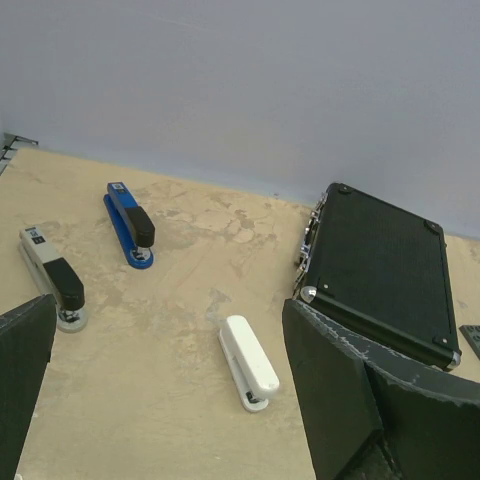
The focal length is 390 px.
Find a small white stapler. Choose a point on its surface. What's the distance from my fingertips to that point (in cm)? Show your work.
Where the fingertips would meet: at (168, 307), depth ~ 14.8 cm
Small white stapler: at (256, 379), depth ~ 40.4 cm
Forward = object depth - fingertip depth = 40.4 - 14.8 = 25.6 cm
Right of the fingertips ~ 7.7 cm
Down from the fingertips ~ 11.7 cm
Total distance = sqrt(forward**2 + right**2 + down**2) = sqrt(25.6**2 + 7.7**2 + 11.7**2) = 29.2 cm
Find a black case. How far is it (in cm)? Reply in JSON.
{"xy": [374, 269], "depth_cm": 54.6}
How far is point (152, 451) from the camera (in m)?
0.381
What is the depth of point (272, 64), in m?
0.581
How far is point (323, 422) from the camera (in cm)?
10.7
